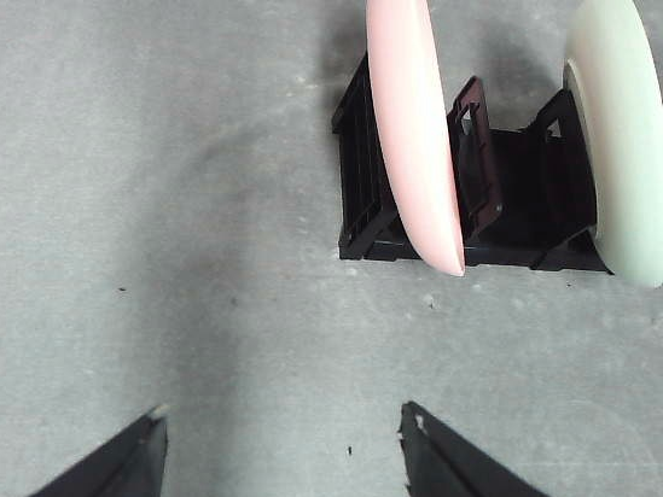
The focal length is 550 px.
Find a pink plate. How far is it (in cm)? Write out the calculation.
Pixel: (406, 87)
Edges: (381, 142), (447, 133)
Size in the image = √((447 − 381)² + (142 − 133)²) = 67 px
Actual size ≈ 3.3 cm
Distance from the camera = focal length × actual size ÷ size in the image = 550 × 3.3 ÷ 67 = 27.1 cm
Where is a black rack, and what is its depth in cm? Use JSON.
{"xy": [524, 181], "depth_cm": 43.6}
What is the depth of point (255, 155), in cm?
41.0
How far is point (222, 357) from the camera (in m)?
0.356
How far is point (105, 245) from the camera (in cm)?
36.3
